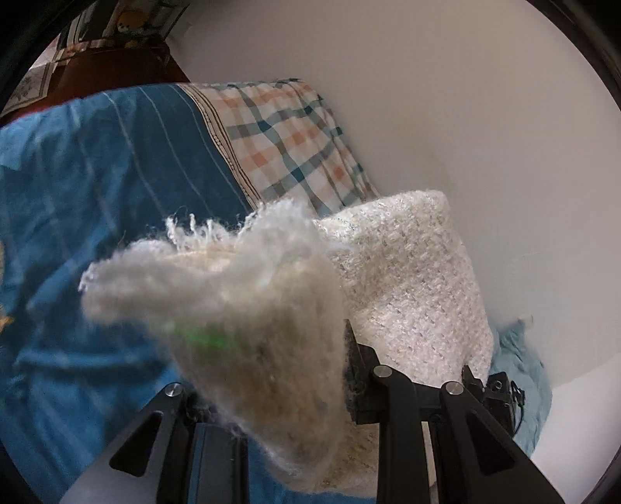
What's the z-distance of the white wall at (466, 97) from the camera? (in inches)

20.1 inches.

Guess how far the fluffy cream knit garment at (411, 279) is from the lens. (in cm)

13.5 centimetres.

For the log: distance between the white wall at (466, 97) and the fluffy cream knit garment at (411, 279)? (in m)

0.795 metres.

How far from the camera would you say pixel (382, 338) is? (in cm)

12.1 centimetres.

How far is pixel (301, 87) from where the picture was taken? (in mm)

671 millimetres.

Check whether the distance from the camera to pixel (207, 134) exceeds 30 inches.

No.

